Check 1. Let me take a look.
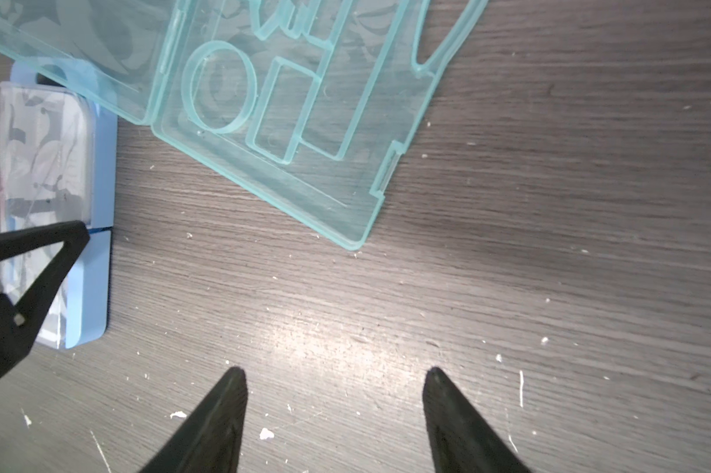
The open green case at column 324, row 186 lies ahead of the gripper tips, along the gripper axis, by 9.2 cm.
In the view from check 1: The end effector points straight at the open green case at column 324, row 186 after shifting 1.3 cm left and 2.7 cm up.
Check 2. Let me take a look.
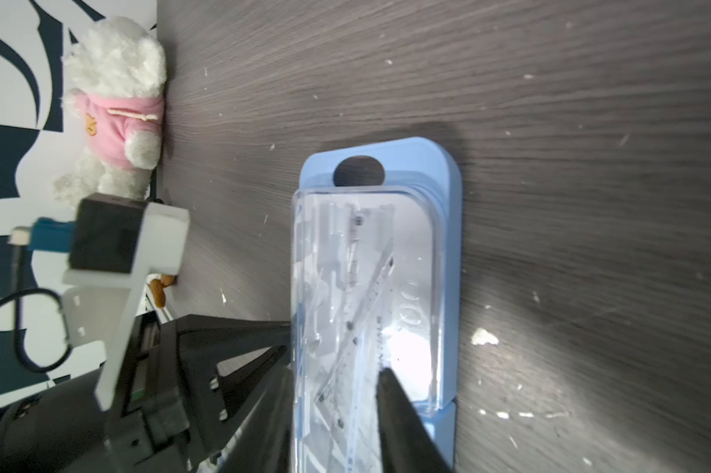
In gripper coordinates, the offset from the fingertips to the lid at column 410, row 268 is 2.8 cm right, 1.3 cm up and 4.0 cm forward.
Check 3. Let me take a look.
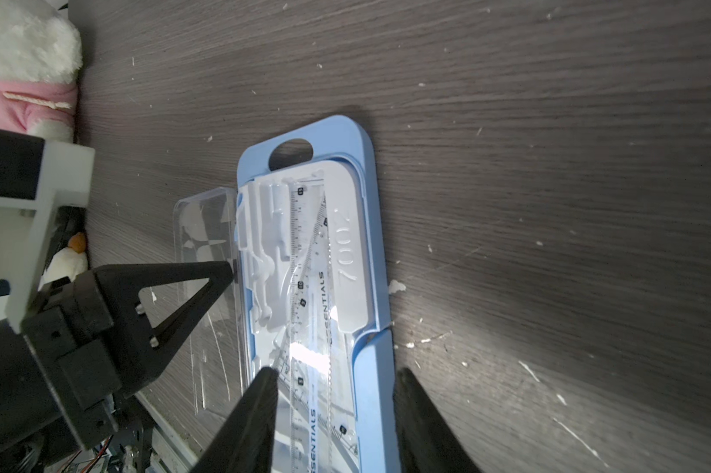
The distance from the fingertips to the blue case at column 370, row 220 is 7.3 cm.
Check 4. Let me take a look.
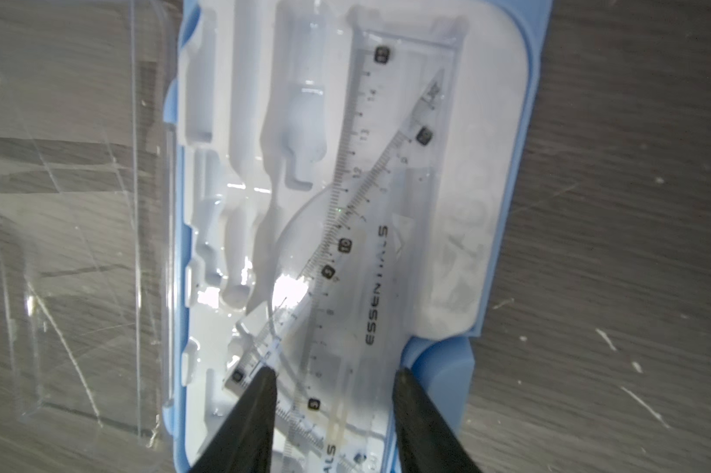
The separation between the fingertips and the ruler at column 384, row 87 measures 8.5 cm.
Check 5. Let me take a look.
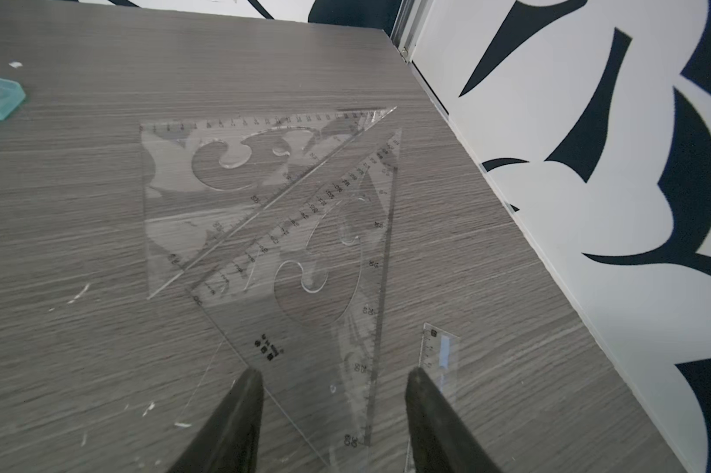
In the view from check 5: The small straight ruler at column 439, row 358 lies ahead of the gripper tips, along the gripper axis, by 6.6 cm.
